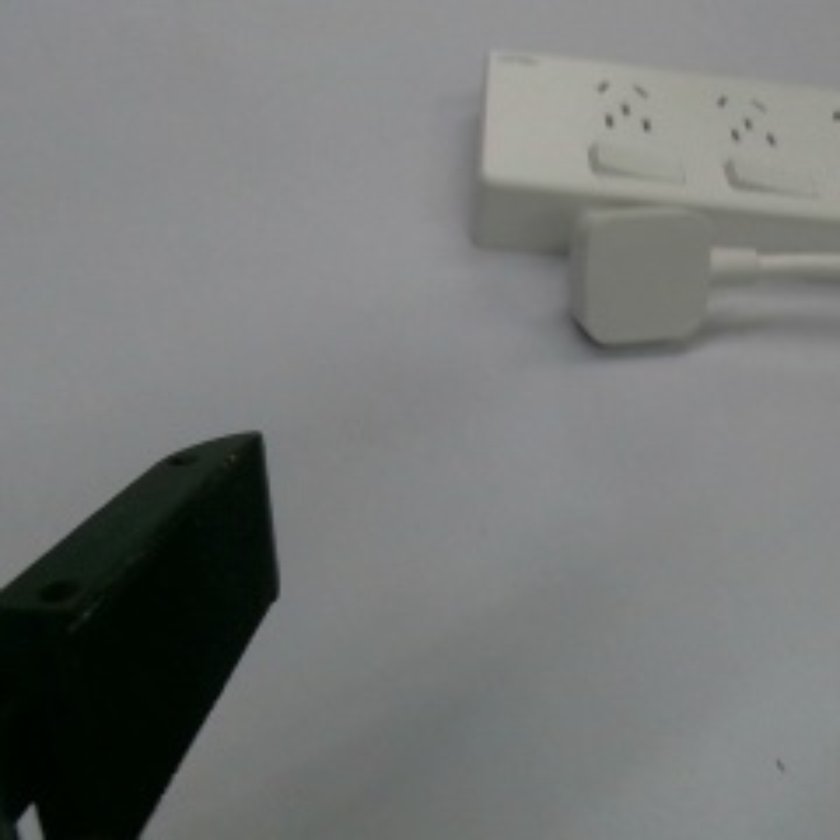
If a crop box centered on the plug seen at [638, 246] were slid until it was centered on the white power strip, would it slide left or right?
right
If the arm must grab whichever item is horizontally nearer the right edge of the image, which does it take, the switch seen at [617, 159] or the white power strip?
the white power strip
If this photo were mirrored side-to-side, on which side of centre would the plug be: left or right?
left
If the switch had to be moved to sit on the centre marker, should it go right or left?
left
